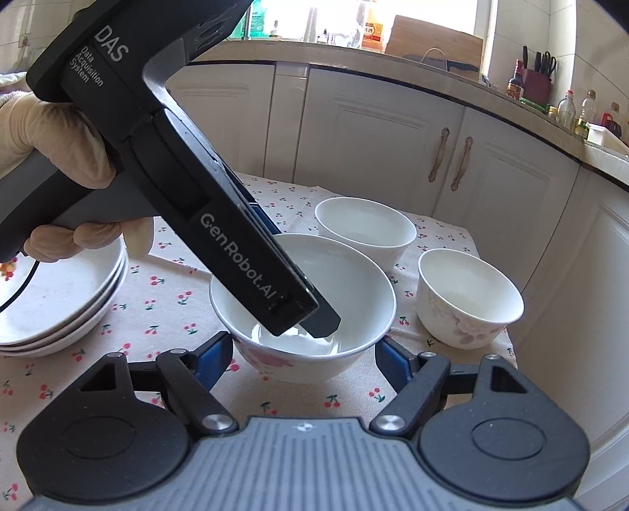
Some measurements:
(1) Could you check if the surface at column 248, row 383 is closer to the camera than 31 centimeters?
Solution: yes
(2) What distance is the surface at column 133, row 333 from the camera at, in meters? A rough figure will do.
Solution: 0.20 meters
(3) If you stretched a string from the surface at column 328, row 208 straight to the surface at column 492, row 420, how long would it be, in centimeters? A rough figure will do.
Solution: 29 centimeters
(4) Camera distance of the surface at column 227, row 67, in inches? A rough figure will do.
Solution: 24 inches
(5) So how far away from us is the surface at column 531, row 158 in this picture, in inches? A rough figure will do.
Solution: 20 inches
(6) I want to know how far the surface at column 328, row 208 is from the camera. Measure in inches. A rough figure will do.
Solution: 13 inches
